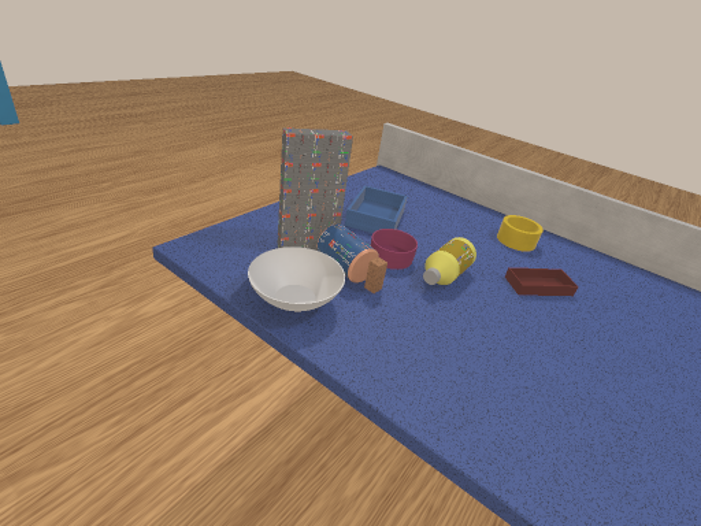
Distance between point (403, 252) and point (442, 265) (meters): 0.085
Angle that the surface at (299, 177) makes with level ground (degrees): 90
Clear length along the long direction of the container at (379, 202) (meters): 0.147
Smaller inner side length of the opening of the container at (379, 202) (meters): 0.104
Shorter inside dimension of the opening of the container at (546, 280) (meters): 0.057
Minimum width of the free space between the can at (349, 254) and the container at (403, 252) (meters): 0.031
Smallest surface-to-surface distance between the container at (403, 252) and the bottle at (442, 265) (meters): 0.033
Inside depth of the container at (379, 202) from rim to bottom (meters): 0.037
